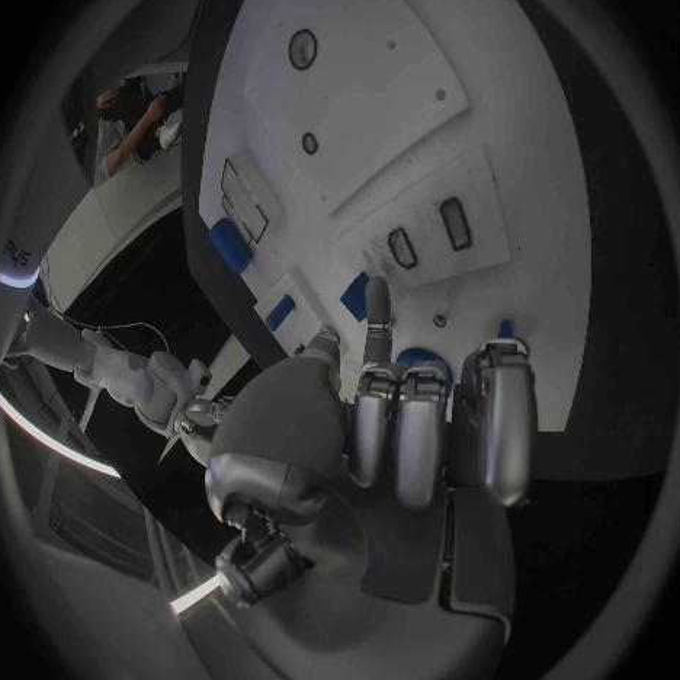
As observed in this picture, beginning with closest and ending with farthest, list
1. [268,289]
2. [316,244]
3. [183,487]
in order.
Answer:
[316,244] < [268,289] < [183,487]

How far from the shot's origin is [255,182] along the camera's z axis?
14.4cm

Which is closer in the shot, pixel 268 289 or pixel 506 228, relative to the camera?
pixel 506 228

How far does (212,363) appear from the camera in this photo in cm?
154.8

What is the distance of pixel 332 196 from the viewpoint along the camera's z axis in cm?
12.0

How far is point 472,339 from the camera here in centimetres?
13.0

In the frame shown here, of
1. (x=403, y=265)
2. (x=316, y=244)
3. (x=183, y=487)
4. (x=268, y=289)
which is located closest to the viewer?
(x=403, y=265)

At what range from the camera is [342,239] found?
137 millimetres

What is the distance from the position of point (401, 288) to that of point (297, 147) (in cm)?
11.0

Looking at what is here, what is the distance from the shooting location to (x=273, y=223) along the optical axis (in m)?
0.177

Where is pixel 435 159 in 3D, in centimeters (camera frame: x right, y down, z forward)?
(5.0, -7.7, 7.9)

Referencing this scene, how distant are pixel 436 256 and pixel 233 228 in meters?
0.232

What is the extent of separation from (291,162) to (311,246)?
0.064 m

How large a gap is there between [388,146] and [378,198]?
3.1 cm

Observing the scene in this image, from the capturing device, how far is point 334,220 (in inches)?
5.55

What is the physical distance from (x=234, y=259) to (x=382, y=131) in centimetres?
20.6

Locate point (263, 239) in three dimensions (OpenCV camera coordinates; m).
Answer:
(-0.087, -0.093, 0.204)

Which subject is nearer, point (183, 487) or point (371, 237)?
point (371, 237)

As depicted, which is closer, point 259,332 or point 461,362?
point 461,362

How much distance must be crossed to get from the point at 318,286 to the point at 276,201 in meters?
0.081

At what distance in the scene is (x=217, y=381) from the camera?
5.239 ft

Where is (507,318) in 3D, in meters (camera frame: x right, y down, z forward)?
(0.112, -0.012, 0.102)

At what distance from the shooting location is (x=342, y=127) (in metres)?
0.087
